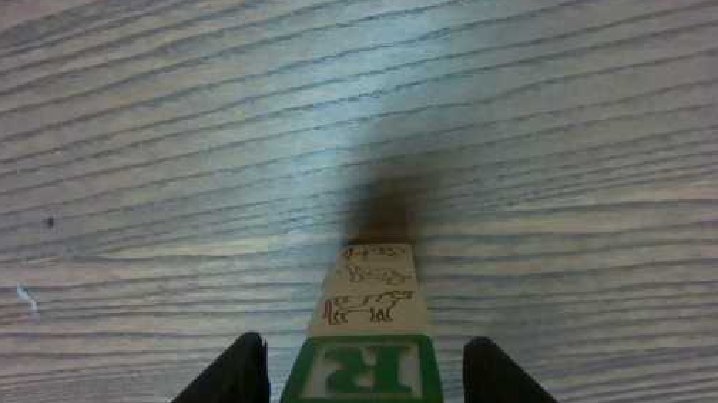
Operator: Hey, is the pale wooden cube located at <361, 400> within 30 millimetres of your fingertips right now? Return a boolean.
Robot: True
